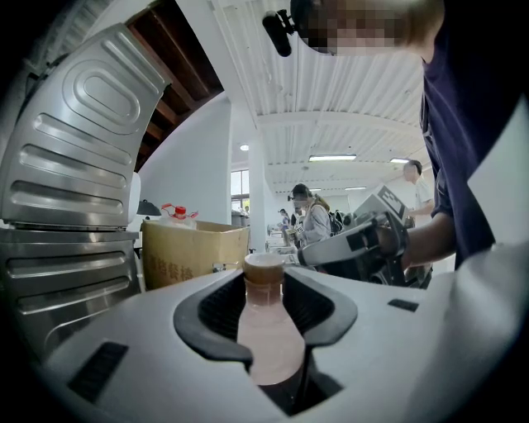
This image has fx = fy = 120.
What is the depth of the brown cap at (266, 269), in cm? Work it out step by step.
Actual span ≈ 3.3 cm
Edge pixels: (244, 269), (283, 269)
Span in the image = 283 - 244 = 39 px
Distance from the camera = focal length * actual span / span in the image = 120 * 3.3 / 39 = 10.2 cm
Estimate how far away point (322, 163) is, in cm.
363.6
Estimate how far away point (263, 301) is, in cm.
9.9
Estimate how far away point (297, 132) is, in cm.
229.0
